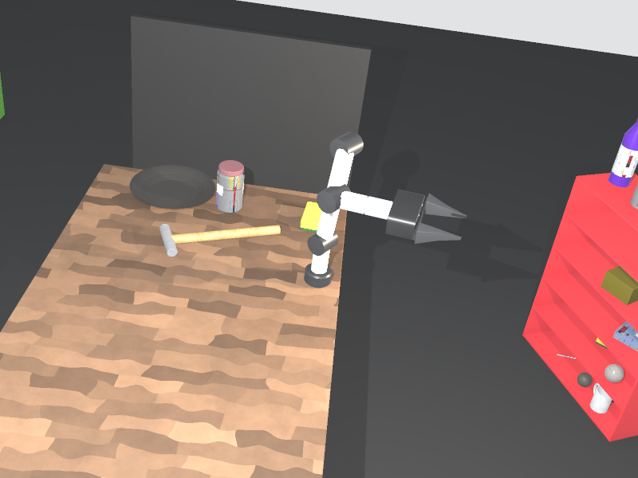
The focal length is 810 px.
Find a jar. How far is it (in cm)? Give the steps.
Position in the image: (230, 186)
Endpoints: (228, 213), (231, 160)
Apparent span = sqrt((231 - 228)**2 + (213 - 160)**2) = 53 px
Real span ~ 14.4 cm
Depth = focal length * real span / apparent span = 810 * 14.4 / 53 = 220.1 cm
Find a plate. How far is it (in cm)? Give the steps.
Position in the image: (172, 186)
Endpoints: (130, 186), (214, 186)
Apparent span = 214 - 130 = 84 px
Real span ~ 23.3 cm
Depth = focal length * real span / apparent span = 810 * 23.3 / 84 = 224.7 cm
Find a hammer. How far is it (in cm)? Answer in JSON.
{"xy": [211, 236], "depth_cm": 210.4}
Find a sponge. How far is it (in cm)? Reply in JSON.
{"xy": [310, 217], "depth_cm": 220.8}
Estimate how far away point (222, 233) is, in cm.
211.4
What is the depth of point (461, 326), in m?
3.424
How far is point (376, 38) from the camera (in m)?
6.140
